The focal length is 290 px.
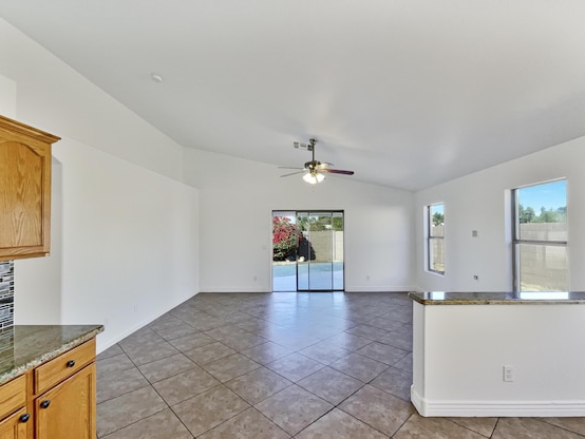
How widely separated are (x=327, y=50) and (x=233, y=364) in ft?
10.9

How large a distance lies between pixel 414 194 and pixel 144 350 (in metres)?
6.28

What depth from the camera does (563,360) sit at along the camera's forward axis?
7.40 ft

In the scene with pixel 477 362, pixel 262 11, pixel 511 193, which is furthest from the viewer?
pixel 511 193

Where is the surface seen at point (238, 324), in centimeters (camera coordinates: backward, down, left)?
(-474, 174, 89)

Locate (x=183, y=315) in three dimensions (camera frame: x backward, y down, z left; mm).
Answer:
(-5259, 1746, 1988)

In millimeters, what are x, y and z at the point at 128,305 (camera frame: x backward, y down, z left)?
(-4285, 1276, 2425)

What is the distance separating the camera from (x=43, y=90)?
299 cm

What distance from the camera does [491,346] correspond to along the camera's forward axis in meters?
2.28

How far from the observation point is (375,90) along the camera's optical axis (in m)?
2.52

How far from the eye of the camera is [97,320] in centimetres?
366

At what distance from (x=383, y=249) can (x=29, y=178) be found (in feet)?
21.1

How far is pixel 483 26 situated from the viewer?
162 centimetres

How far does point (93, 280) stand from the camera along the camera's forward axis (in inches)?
142

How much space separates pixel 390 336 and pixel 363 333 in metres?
0.37

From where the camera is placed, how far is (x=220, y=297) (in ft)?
21.6

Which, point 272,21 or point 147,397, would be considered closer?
point 272,21

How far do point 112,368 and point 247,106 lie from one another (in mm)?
3426

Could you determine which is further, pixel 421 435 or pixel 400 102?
pixel 400 102

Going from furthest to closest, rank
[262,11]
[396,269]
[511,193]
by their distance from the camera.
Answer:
[396,269], [511,193], [262,11]

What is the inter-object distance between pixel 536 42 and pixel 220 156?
19.6 feet

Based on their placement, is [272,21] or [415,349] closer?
[272,21]

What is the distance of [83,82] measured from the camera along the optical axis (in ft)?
11.5
